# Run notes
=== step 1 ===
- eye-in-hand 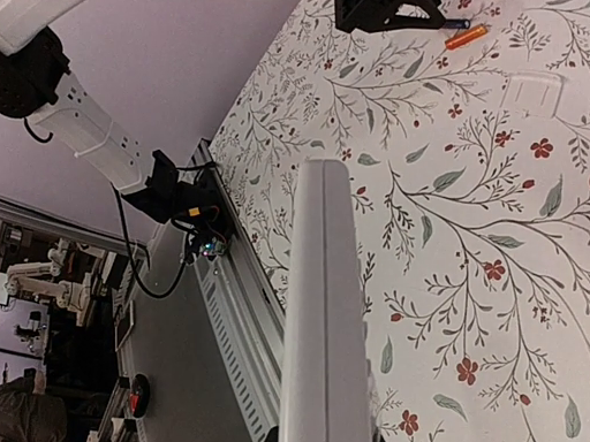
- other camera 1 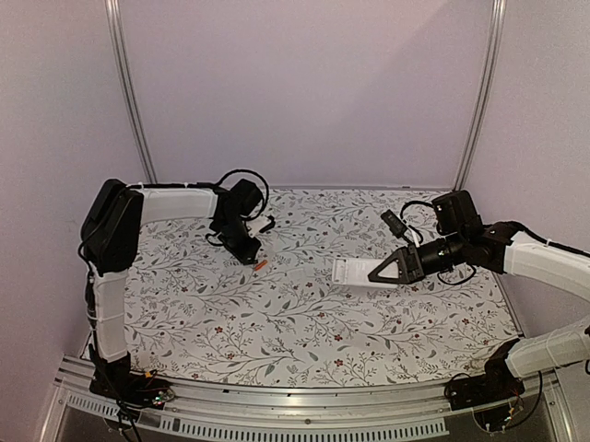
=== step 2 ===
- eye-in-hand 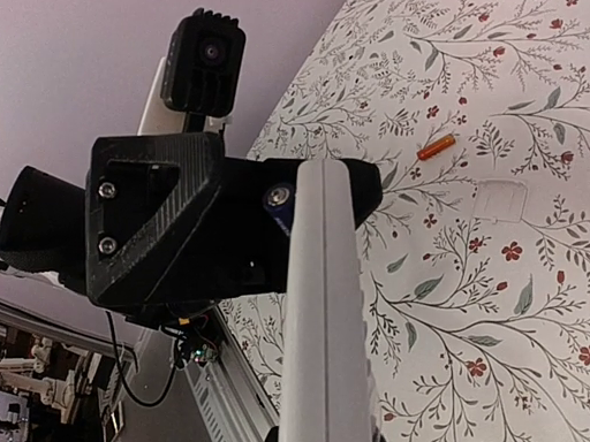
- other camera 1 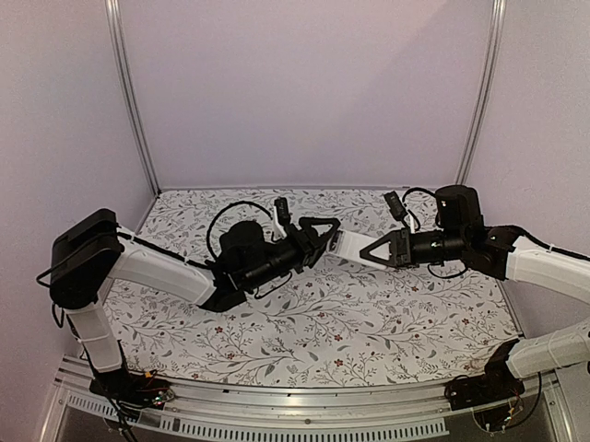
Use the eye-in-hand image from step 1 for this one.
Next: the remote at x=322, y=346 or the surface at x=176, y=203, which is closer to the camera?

the remote at x=322, y=346

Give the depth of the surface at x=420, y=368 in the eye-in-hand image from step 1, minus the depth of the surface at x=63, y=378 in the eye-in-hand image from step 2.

-93.6 centimeters

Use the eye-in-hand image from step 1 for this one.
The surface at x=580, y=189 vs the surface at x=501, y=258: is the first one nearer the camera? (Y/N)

Y

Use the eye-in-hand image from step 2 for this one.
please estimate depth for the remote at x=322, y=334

7.3 centimeters

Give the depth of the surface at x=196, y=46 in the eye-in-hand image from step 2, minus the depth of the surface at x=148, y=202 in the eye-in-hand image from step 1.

-36.8 centimeters

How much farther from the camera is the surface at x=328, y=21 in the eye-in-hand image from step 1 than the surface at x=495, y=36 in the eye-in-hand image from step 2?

16.6 centimeters

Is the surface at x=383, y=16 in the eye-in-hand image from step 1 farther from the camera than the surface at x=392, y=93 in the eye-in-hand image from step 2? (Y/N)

N

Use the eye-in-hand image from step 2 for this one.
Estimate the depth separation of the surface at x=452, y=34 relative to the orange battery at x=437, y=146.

6.0 centimeters

